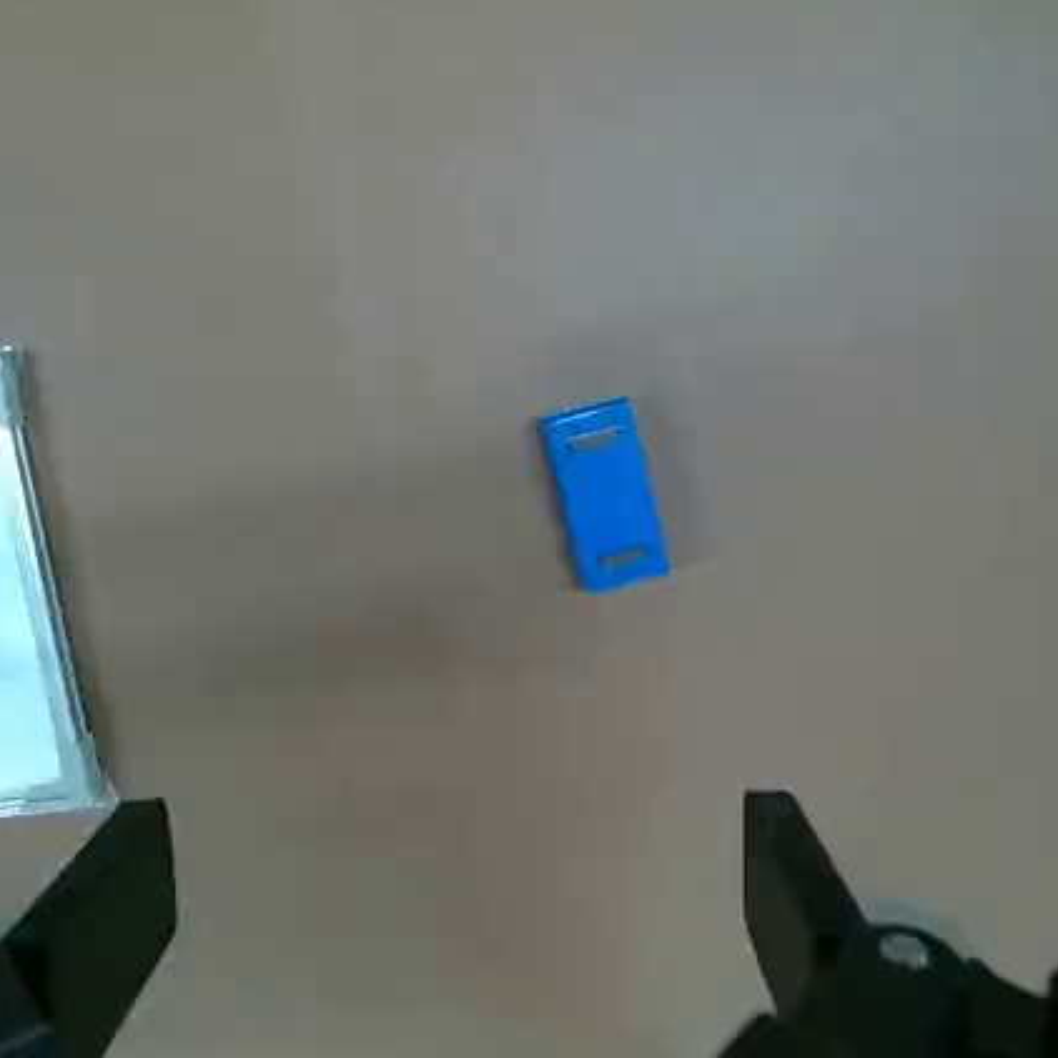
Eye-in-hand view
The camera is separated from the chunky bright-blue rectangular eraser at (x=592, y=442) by 566 mm.
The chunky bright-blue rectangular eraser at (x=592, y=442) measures 54 mm across.
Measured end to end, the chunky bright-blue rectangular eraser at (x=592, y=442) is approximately 107 mm.
